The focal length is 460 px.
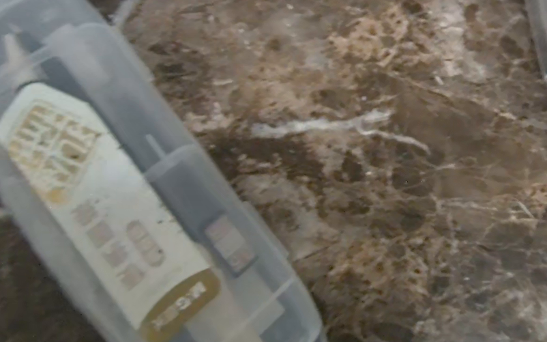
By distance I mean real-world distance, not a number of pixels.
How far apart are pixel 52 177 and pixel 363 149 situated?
8.8cm

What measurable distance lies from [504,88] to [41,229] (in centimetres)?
15.0

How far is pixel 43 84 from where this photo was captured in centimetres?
13.9

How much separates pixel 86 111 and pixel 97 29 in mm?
26

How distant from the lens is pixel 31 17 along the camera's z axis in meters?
0.145

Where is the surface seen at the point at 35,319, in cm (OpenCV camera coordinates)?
(-6.2, 3.7, 14.6)

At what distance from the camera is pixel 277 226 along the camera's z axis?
5.86 inches

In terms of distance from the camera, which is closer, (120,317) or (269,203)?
(120,317)

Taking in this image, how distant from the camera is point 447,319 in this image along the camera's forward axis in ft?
0.466

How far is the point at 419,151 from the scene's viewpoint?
15.2 centimetres

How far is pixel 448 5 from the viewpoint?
16.2 cm

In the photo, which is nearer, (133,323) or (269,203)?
(133,323)

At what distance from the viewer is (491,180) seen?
150 mm

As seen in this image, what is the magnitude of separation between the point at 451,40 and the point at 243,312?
113 mm

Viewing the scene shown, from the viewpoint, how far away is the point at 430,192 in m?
0.149

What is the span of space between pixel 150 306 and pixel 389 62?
4.05 inches

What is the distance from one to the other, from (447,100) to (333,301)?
0.076 meters

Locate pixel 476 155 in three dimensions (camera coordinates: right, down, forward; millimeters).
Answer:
(72, -5, 151)

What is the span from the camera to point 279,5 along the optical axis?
162 mm

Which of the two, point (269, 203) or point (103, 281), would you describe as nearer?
point (103, 281)

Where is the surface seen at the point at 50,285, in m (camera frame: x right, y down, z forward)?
(-0.060, 0.029, 0.147)
